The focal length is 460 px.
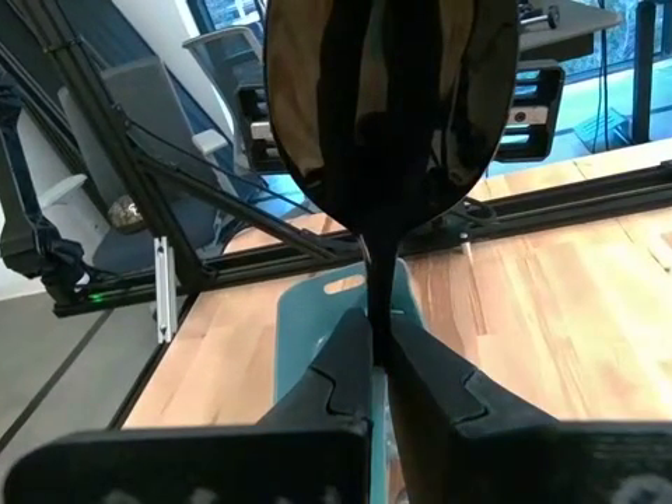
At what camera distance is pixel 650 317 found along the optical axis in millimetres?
422

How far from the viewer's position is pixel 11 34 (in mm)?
2424

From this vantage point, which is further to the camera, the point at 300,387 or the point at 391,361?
the point at 391,361

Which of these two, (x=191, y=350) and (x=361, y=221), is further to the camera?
(x=191, y=350)

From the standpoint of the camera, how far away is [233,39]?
2.03m

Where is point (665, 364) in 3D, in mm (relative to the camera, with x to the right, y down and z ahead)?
(283, 97, 379)

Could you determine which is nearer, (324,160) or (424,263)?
(324,160)

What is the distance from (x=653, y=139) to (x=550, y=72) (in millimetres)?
2688

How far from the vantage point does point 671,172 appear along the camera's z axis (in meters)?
0.57

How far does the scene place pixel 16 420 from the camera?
1978 millimetres

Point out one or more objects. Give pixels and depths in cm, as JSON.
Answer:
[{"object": "black-headed spoon", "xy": [394, 97], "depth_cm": 8.4}]

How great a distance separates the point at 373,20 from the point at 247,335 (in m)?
0.55

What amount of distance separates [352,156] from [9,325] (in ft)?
11.16

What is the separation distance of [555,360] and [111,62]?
9.668 ft

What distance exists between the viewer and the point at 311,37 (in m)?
0.08

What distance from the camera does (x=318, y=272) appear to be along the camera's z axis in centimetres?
67.0

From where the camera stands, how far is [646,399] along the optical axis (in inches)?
14.15

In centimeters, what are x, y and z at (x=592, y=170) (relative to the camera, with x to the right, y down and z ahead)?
(37.9, -12.1, 65.7)
